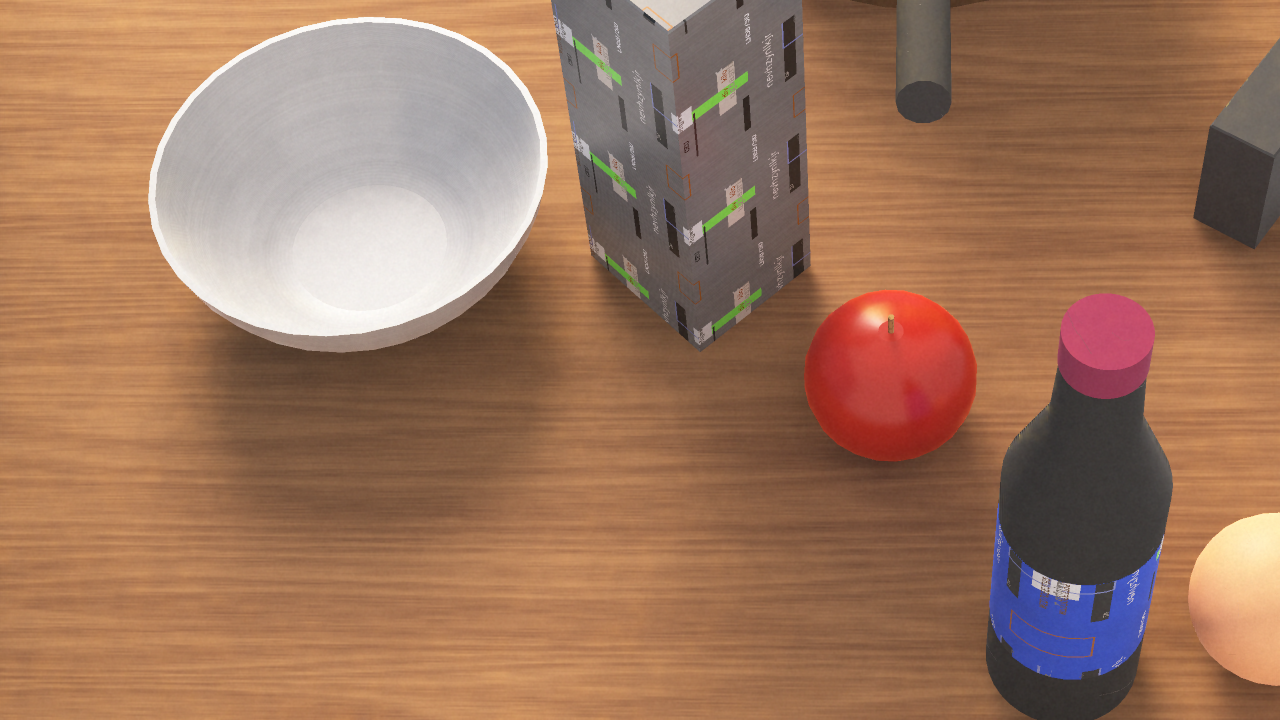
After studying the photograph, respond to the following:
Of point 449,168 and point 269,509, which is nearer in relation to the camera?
point 269,509

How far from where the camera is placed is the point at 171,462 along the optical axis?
1075mm

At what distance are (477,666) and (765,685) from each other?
0.385 feet

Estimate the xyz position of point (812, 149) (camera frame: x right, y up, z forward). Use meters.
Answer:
(0.079, 0.097, 1.143)

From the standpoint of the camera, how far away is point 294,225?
1.135 metres

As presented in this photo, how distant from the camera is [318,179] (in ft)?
3.763

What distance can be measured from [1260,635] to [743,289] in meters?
0.272

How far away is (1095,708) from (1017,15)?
36.6 cm

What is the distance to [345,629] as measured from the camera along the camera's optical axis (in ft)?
3.355

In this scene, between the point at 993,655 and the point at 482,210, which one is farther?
the point at 482,210

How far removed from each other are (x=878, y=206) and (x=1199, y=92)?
0.161 meters

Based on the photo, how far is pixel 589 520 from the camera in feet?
3.420

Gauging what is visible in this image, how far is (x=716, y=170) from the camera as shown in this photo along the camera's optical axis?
3.267ft

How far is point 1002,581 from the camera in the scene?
0.917m

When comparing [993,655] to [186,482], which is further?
[186,482]

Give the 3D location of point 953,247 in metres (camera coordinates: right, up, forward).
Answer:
(0.140, 0.050, 1.106)

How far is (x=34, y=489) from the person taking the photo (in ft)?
3.518

